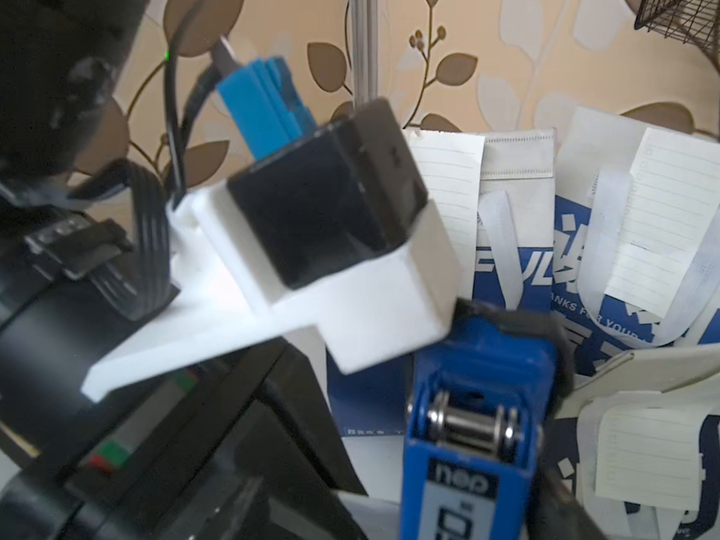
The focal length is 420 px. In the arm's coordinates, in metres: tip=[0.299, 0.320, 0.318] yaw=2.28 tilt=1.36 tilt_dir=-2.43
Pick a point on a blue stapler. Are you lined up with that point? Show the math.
Blue stapler: at (467, 498)
Going straight down, the gripper lands at: (391, 501)
Offset right in the picture ≈ 0.016 m
Offset up in the picture ≈ -0.003 m
Picture right, in the arm's axes = (cos(yaw), sin(yaw)) = (cos(2.28), sin(2.28)) = (-0.651, 0.759)
Picture up, in the arm's axes = (-sin(yaw), cos(yaw)) = (-0.759, -0.651)
Move = offset right · picture right + offset up · picture up = 0.016 · (-0.651, 0.759) + (-0.003) · (-0.759, -0.651) = (-0.008, 0.014) m
Goal = tip + move = (0.299, 0.320) + (-0.008, 0.014) = (0.291, 0.334) m
Distance to move = √((-0.008)² + 0.014²) = 0.016 m
Lined up (within 0.02 m)? 0.016 < 0.02, so yes
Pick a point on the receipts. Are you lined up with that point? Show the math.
Receipts: at (671, 216)
Going straight down, the gripper lands at: (391, 501)
Offset right in the picture ≈ 0.237 m
Offset up in the picture ≈ 0.261 m
Picture right, in the arm's axes = (cos(yaw), sin(yaw)) = (cos(2.28), sin(2.28)) = (-0.651, 0.759)
Picture up, in the arm's axes = (-sin(yaw), cos(yaw)) = (-0.759, -0.651)
Move = offset right · picture right + offset up · picture up = 0.237 · (-0.651, 0.759) + 0.261 · (-0.759, -0.651) = (-0.352, 0.010) m
Goal = tip + move = (0.299, 0.320) + (-0.352, 0.010) = (-0.053, 0.330) m
Distance to move = √((-0.352)² + 0.010²) = 0.352 m
Lined up (within 0.02 m)? 0.352 ≥ 0.02, so no
